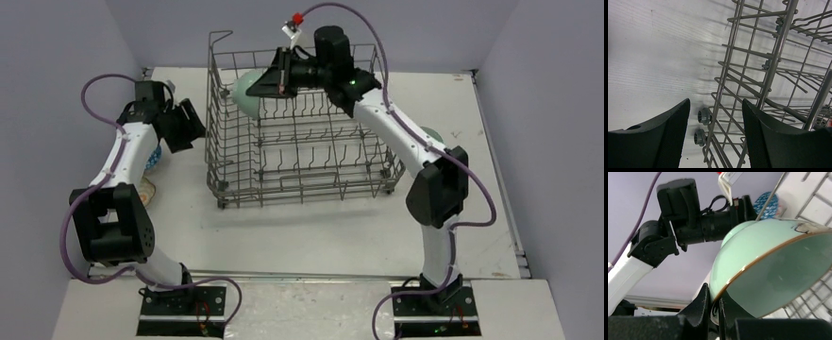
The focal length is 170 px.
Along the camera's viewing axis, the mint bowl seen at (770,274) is 183 millimeters out.
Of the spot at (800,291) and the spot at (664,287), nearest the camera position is the spot at (800,291).
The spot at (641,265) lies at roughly 317 millimeters from the camera.
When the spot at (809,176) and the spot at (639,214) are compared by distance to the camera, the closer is the spot at (809,176).
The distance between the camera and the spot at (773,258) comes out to 182 millimeters.
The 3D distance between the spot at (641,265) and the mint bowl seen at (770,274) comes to 248 millimeters.
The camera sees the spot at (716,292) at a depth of 109 millimeters.
